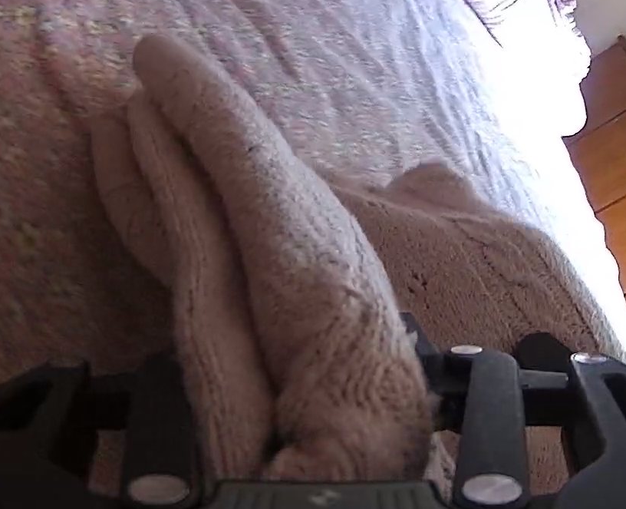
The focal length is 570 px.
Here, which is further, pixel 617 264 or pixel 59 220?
pixel 617 264

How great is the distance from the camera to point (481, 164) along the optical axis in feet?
2.142

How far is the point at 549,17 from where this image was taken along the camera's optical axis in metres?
1.266

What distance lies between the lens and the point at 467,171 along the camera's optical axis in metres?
0.580

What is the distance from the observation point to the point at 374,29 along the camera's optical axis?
0.594m

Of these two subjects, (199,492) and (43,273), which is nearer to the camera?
(199,492)

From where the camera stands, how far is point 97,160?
21.6 cm

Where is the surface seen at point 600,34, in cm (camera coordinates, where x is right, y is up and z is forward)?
(130.6, 96.1, 221.4)

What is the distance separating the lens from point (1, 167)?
188 millimetres

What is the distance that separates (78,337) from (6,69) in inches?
4.47

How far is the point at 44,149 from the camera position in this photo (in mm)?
207

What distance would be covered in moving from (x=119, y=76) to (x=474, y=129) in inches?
21.78

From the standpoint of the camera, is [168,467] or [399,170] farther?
[399,170]

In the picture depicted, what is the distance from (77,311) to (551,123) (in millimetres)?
1403

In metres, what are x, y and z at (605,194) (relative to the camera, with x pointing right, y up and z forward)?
(1.120, 0.205, 1.982)

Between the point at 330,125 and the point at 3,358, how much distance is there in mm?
291

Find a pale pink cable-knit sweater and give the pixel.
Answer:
[256,206]

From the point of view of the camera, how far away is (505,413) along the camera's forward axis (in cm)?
8.1
